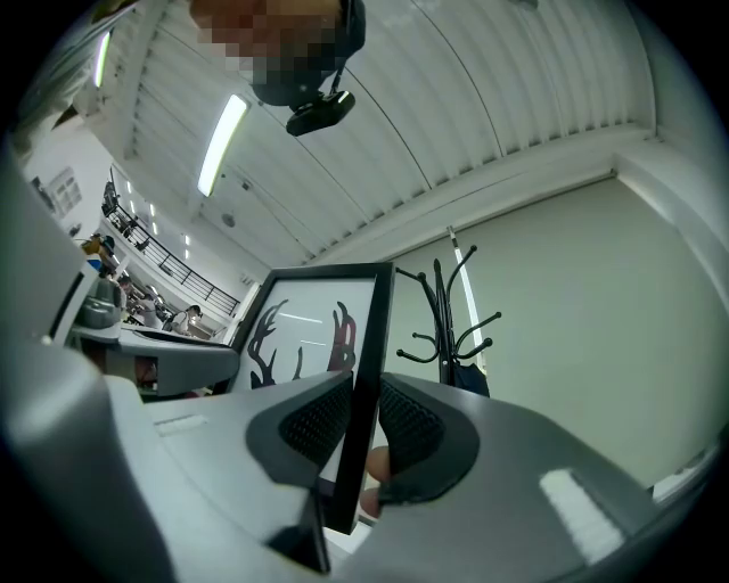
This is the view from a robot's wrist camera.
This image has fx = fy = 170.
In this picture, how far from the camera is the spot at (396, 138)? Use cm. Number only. 112.1
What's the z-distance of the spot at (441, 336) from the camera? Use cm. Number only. 44.5
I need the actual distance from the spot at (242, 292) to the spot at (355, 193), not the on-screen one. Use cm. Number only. 694.7
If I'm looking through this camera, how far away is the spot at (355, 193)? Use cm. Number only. 158.3
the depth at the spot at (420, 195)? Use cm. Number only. 149.0
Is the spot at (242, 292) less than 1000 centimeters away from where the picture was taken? Yep.
